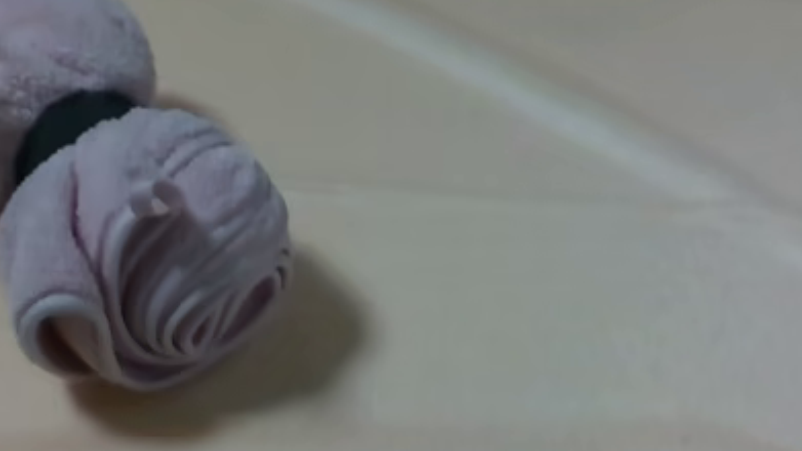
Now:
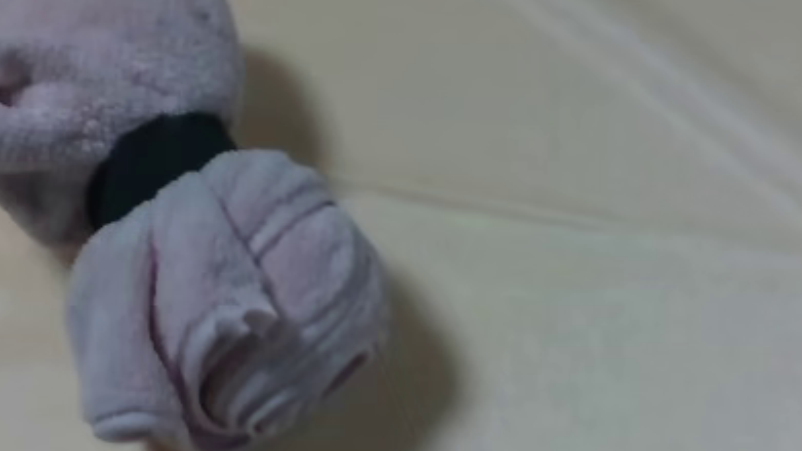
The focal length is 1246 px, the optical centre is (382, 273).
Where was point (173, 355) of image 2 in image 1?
[94, 252]
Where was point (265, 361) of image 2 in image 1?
[178, 260]
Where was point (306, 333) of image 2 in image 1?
[215, 233]
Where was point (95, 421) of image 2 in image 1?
[20, 317]
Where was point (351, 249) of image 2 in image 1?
[253, 171]
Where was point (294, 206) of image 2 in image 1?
[200, 140]
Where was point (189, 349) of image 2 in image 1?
[109, 242]
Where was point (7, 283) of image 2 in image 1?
out of view
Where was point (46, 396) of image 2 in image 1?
out of view
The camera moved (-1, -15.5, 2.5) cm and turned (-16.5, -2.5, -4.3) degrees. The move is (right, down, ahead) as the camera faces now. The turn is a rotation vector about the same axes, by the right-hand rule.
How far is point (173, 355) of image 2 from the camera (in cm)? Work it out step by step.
Same point in image 1: (94, 252)
Lens distortion: small
With the camera's turn undone = (94, 252) rotated by (16.5, 2.5, 4.3) degrees = (154, -138)
Shift in y = -138 − 355 = -493 px
Pixels from centre = -138 − 273 = -411 px
Depth = (focal length × move down − pixels from centre × move ahead) / shift = (1246 × (-15.5) − (-411) × 2.5) / (-493) = (-19313 − (-1027.5)) / (-493) = -18285.5 / (-493) = 37.1 cm
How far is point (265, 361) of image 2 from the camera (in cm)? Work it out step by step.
Same point in image 1: (178, 260)
Lens distortion: small
With the camera's turn undone = (178, 260) rotated by (16.5, 2.5, 4.3) degrees = (241, -123)
Shift in y = -123 − 361 = -484 px
Pixels from centre = -123 − 273 = -396 px
Depth = (focal length × move down − pixels from centre × move ahead) / shift = (1246 × (-15.5) − (-396) × 2.5) / (-484) = (-19313 − (-990)) / (-484) = -18323 / (-484) = 37.9 cm
